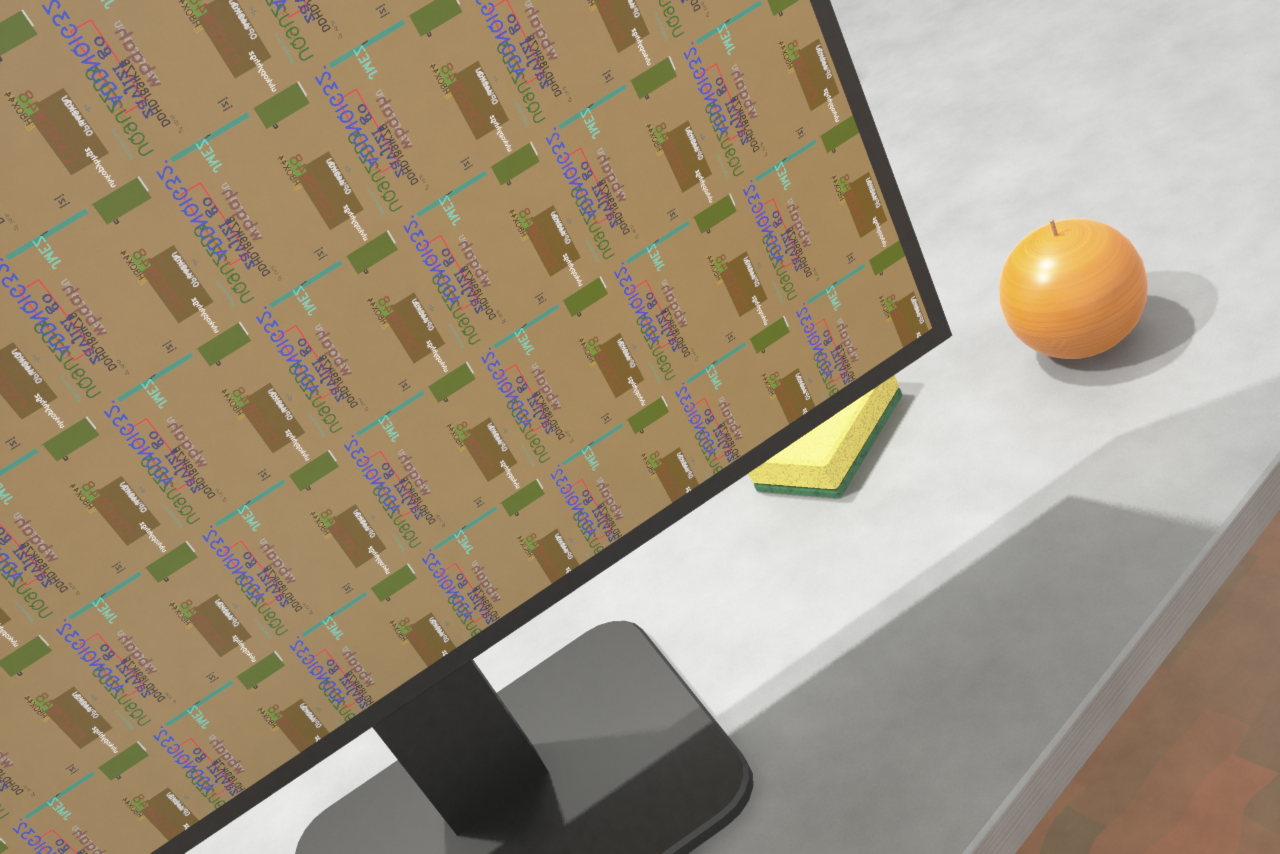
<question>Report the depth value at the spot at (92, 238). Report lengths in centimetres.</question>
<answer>54 cm</answer>
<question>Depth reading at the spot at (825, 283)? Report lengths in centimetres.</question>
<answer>68 cm</answer>
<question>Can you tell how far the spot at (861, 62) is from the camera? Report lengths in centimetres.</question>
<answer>126 cm</answer>
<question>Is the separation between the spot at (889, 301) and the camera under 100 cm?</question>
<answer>yes</answer>
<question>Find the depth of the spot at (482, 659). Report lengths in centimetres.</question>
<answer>85 cm</answer>
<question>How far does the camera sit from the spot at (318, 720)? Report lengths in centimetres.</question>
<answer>66 cm</answer>
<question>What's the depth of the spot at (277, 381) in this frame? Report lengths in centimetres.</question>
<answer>59 cm</answer>
